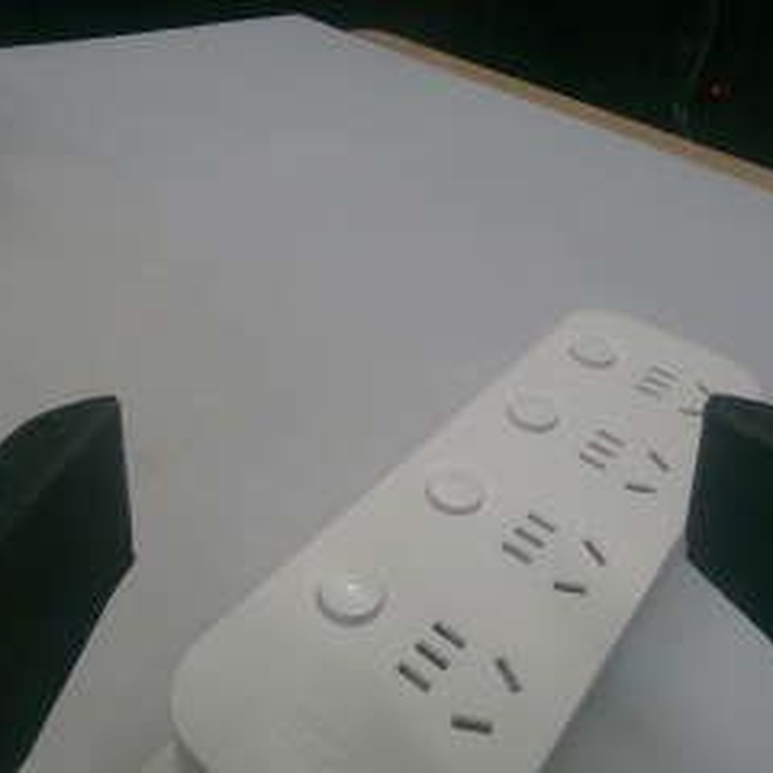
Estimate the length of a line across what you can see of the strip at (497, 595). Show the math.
Actual size ~ 6.7 cm
Edge pixels: (392, 475), (583, 693)
Size in pixels = sqrt((583 - 392)**2 + (693 - 475)**2) = 290 px
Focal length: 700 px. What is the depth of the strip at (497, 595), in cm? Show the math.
Distance = focal length * actual size / size in pixels = 700 * 6.7 / 290 = 16.2 cm
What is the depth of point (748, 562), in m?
0.086
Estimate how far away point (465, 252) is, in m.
0.349
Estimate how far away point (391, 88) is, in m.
0.558
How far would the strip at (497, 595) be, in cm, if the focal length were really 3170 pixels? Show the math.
Distance = focal length * actual size / size in pixels = 3170 * 6.7 / 290 = 73.2 cm
